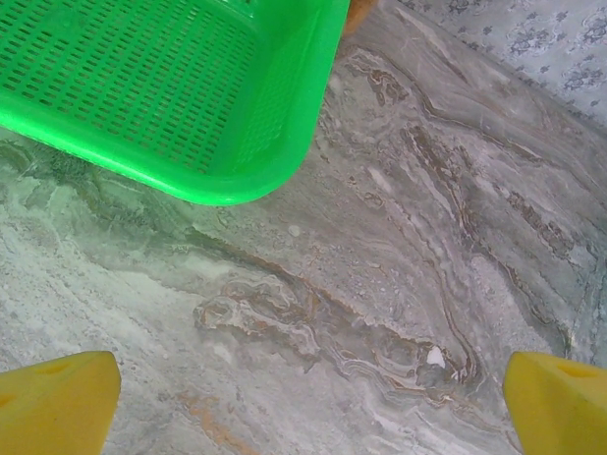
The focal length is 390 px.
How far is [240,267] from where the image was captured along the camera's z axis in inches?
12.02

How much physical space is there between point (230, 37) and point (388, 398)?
35.3 centimetres

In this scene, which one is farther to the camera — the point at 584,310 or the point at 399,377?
the point at 584,310

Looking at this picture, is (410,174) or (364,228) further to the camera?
(410,174)

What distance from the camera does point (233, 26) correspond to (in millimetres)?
362

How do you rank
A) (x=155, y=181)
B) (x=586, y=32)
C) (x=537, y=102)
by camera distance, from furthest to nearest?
1. (x=537, y=102)
2. (x=586, y=32)
3. (x=155, y=181)

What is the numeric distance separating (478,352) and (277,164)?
11.50 inches

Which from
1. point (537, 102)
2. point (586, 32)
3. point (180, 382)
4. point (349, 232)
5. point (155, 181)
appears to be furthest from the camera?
point (537, 102)

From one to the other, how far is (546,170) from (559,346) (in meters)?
0.235

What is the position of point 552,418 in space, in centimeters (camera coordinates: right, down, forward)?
(5.0, 3.9, 7.7)

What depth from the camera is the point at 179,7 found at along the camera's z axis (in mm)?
343

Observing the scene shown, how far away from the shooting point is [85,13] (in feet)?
1.001

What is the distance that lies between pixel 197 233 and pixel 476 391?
11.84 inches

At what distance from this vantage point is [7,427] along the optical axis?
0.203ft

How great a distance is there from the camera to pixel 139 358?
258mm

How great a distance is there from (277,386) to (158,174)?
7.19 inches

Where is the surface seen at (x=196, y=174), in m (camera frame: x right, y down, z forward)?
(-0.058, -0.029, 0.211)

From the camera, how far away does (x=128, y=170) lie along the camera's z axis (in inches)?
7.74

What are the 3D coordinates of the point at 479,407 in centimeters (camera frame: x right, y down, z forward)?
(16.8, 17.2, 36.4)

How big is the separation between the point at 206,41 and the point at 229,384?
0.290 m

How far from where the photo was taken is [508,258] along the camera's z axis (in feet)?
1.441

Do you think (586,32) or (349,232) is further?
(586,32)

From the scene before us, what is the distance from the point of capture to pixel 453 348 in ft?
1.216
